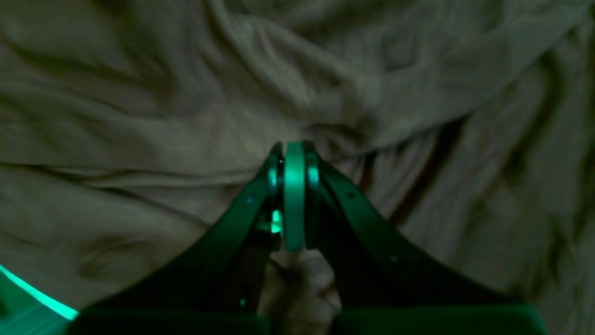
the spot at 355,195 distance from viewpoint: 3.2 inches
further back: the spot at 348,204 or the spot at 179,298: the spot at 348,204
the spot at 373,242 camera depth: 2.5 inches
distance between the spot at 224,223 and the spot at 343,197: 1.4 inches
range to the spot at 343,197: 3.1 inches
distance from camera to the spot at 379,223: 2.7 inches
